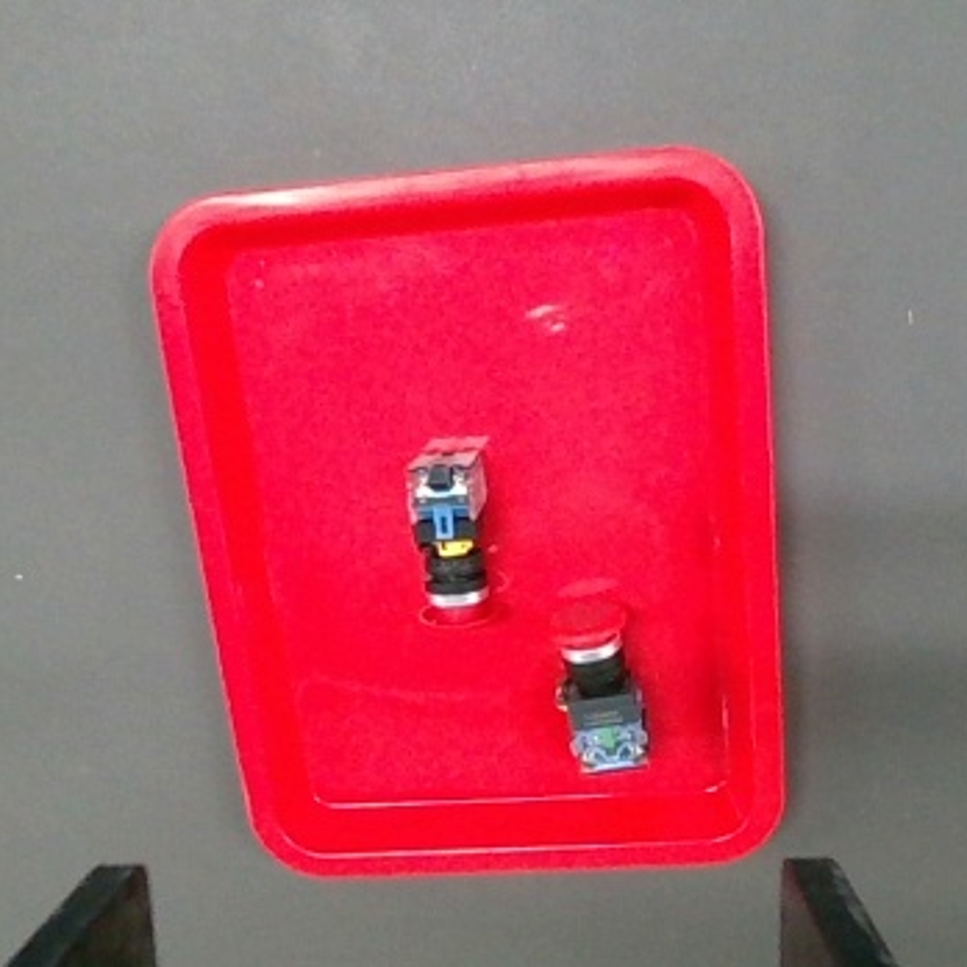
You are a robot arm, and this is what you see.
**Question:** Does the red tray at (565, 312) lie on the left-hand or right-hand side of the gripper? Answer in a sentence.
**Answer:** I'm going with right.

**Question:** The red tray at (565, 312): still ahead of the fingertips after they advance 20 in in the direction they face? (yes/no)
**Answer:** no

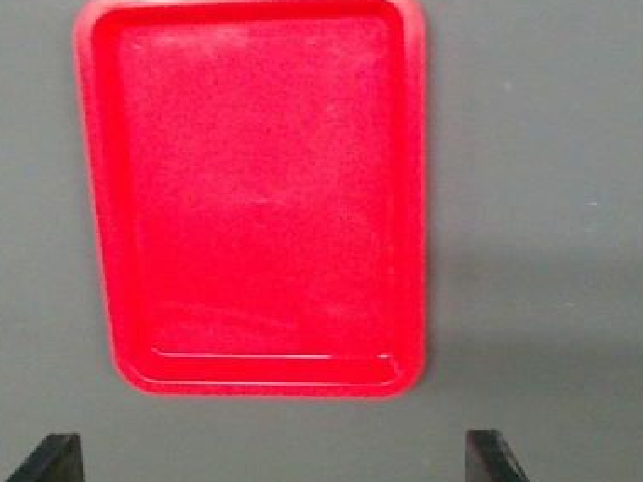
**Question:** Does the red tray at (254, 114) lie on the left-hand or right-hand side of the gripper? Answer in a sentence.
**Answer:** I'm going with left.

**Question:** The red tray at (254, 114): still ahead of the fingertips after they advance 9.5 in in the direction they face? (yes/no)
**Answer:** yes

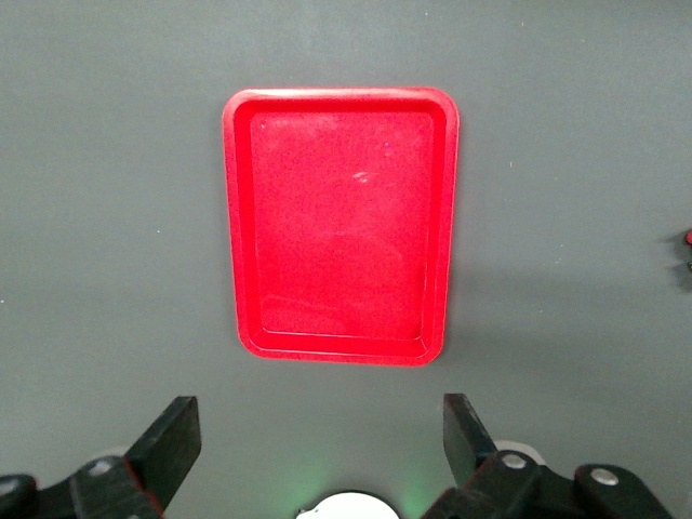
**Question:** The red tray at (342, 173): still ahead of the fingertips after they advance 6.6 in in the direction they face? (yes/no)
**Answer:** yes

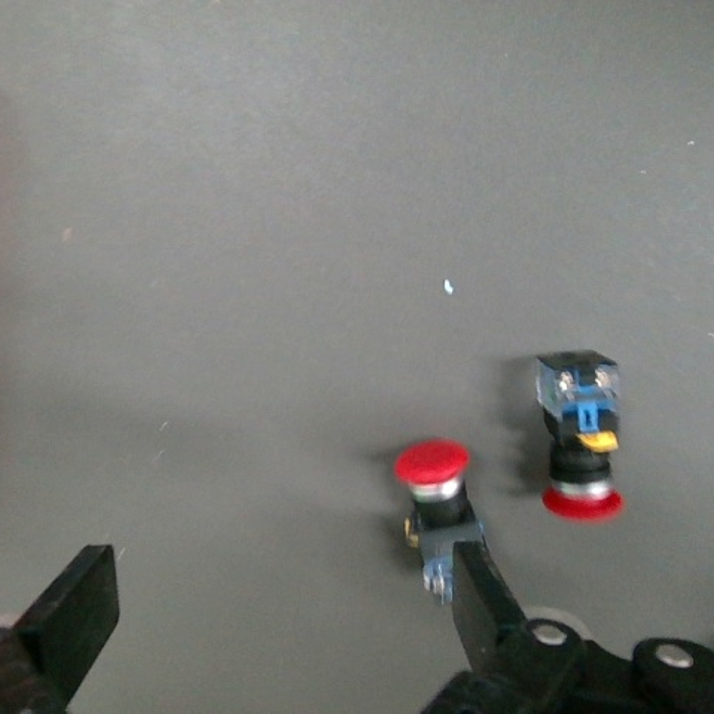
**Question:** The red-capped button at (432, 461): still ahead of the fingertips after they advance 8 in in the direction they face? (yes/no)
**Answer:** no

